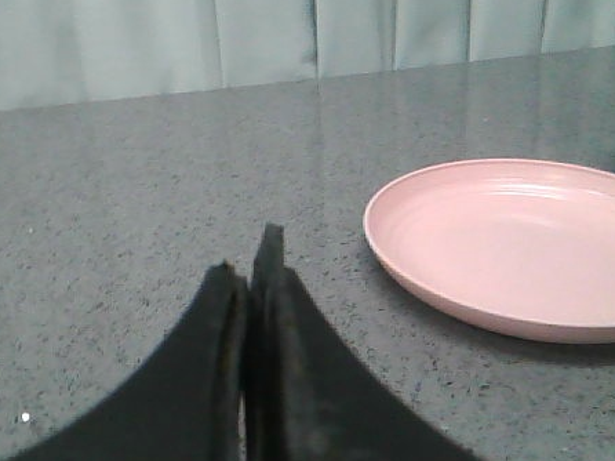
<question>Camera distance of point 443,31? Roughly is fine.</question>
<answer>0.83 m</answer>
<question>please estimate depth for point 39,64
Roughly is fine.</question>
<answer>0.73 m</answer>
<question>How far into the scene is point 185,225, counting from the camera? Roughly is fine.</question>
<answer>0.49 m</answer>
